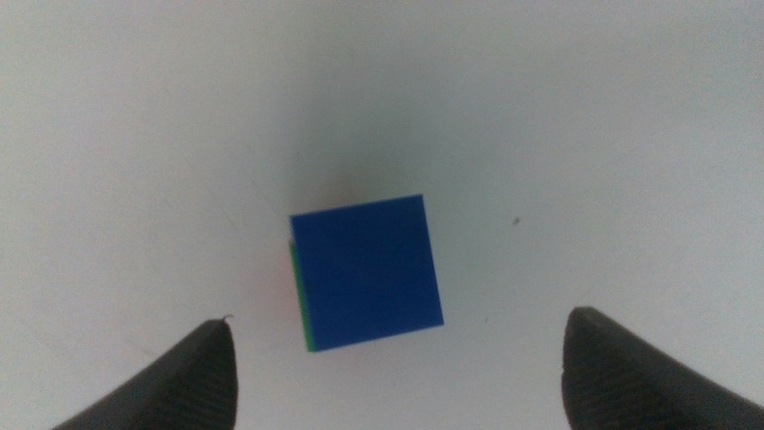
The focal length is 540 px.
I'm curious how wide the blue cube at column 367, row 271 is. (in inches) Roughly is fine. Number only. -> 2
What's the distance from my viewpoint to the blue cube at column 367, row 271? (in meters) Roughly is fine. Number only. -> 0.18
